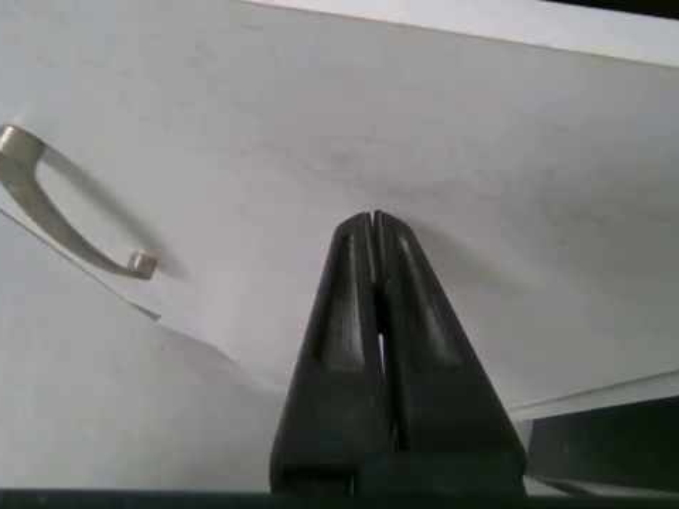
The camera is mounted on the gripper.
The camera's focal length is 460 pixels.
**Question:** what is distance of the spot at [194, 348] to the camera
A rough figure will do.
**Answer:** 95cm.

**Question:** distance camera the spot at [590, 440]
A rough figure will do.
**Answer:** 66cm.

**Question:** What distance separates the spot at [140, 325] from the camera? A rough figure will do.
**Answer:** 97cm.

